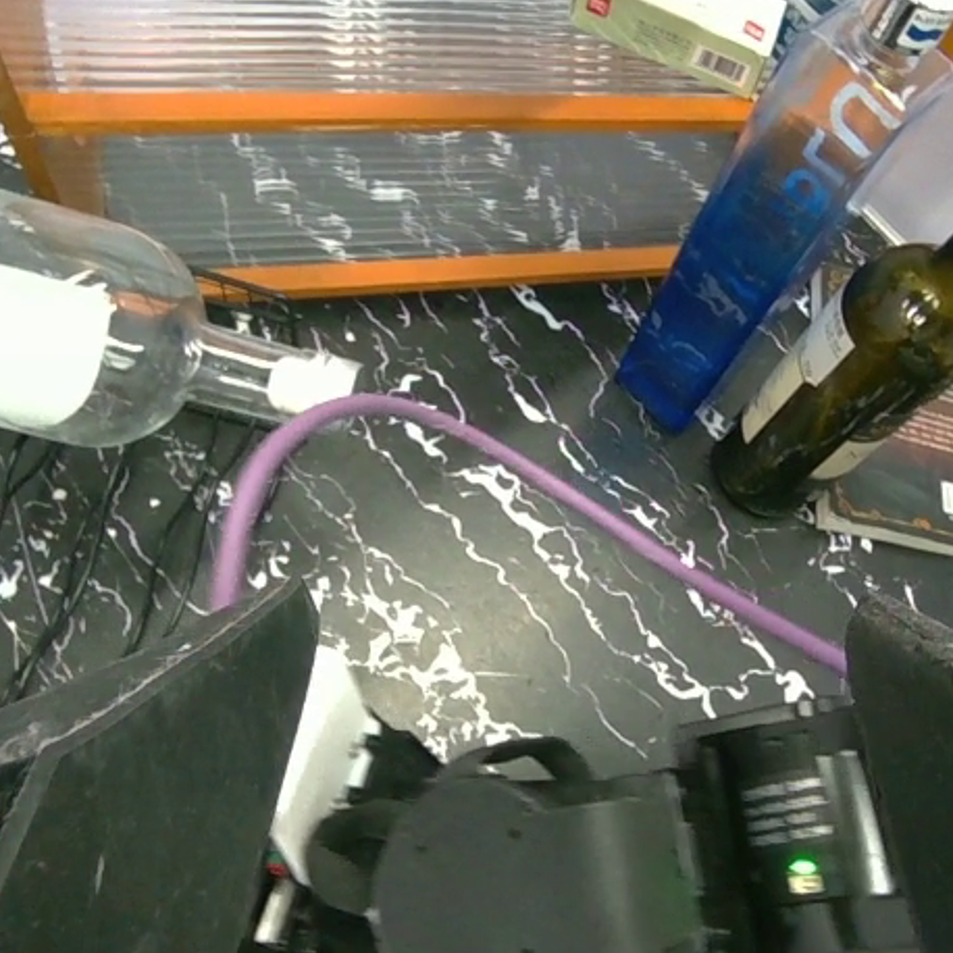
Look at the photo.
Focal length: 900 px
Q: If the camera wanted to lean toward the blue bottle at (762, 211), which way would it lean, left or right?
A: Right.
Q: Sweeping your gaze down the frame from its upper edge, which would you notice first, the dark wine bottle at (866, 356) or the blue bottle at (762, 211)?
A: The blue bottle.
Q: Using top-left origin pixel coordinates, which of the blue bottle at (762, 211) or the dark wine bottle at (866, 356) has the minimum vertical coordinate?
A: The blue bottle.
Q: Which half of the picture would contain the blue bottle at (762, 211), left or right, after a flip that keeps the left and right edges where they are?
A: Right.
